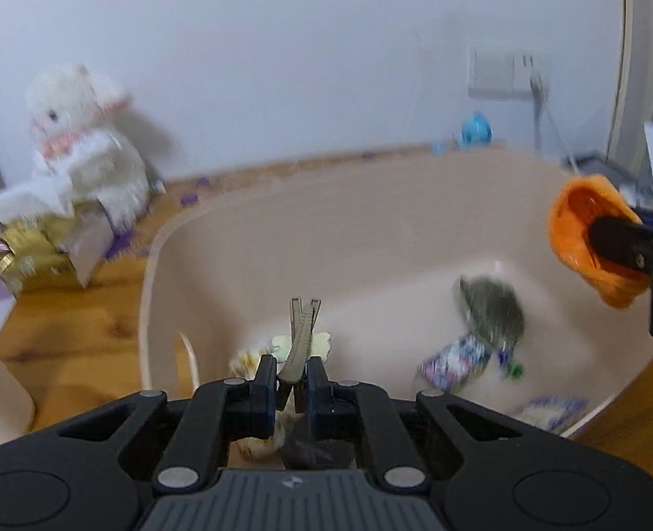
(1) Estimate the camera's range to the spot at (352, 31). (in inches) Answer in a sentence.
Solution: The distance between the lens and the spot at (352, 31) is 18 inches.
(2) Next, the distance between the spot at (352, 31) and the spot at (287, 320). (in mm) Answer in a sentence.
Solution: From the spot at (352, 31) to the spot at (287, 320) it is 406 millimetres.
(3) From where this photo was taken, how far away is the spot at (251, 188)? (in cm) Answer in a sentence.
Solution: In this image, the depth of the spot at (251, 188) is roughly 49 centimetres.
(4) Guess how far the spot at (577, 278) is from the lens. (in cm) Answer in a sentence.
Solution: The range from the camera to the spot at (577, 278) is 26 centimetres.
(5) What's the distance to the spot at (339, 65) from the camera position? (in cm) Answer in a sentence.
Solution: Along the camera's viewing axis, the spot at (339, 65) is 49 centimetres out.
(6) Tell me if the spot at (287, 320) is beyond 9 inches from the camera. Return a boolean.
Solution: true
